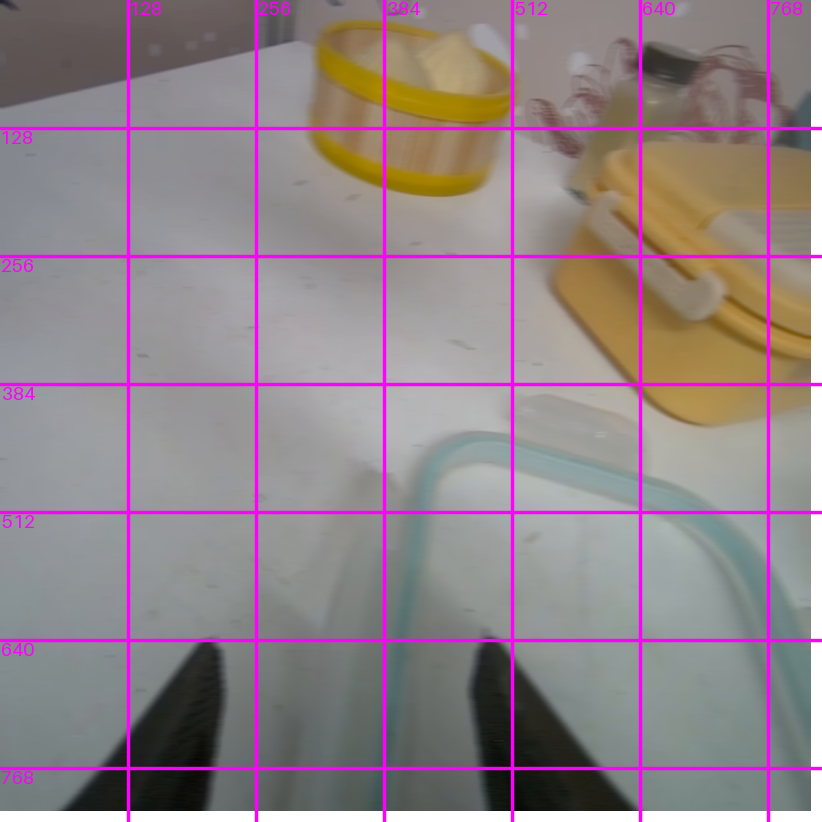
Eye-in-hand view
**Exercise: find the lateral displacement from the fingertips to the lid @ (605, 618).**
Probably 9.8cm to the right.

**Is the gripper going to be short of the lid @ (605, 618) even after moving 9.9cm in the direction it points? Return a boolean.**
False

